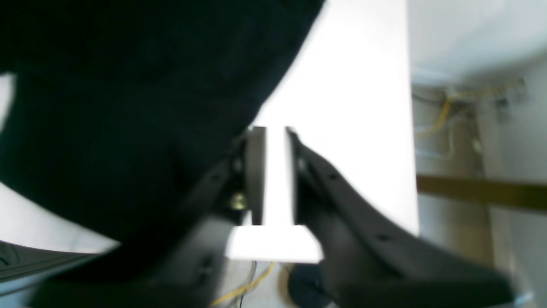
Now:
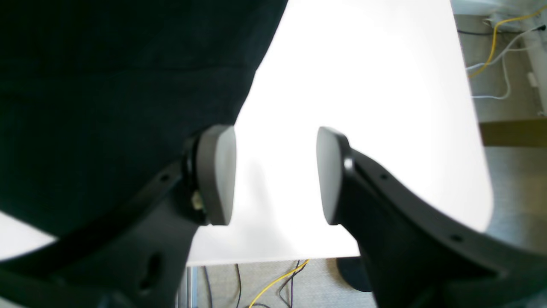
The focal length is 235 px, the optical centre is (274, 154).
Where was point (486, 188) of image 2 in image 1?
[416, 223]
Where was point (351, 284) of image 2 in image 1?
[298, 306]
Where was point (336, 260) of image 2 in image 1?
[288, 282]
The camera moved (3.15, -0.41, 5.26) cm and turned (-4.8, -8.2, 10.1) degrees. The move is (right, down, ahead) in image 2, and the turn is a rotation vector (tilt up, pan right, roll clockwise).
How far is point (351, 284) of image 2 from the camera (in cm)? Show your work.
In image 1: (298, 306)
Lens distortion: small
Corrected for the turn = (298, 306) rotated by (4.8, 8.2, -10.1) degrees = (355, 275)
Disparity in y = 275 - 284 = -9 px, too small to triangulate
Depth: about 85.2 cm
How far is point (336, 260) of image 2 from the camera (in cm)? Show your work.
In image 1: (288, 282)
Lens distortion: small
Corrected for the turn = (288, 282) rotated by (4.8, 8.2, -10.1) degrees = (341, 253)
Disparity in y = 253 - 260 = -7 px, too small to triangulate
Depth: about 89.5 cm
